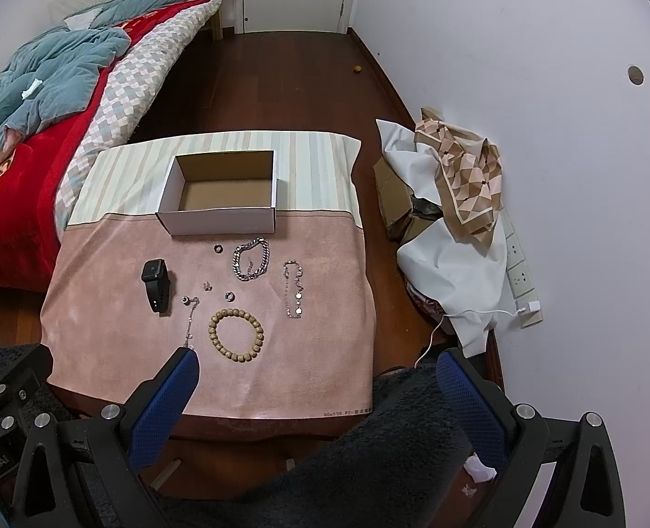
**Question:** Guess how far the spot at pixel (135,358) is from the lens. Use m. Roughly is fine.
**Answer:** 0.34 metres.

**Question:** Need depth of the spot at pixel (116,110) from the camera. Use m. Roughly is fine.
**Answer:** 0.54 metres.

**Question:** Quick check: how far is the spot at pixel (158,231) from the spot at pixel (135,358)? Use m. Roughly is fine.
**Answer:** 0.22 metres.

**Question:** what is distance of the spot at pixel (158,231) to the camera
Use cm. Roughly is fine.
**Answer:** 43 centimetres.

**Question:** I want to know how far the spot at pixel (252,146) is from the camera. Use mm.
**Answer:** 527 millimetres.

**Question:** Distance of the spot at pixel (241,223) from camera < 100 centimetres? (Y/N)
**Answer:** Y.

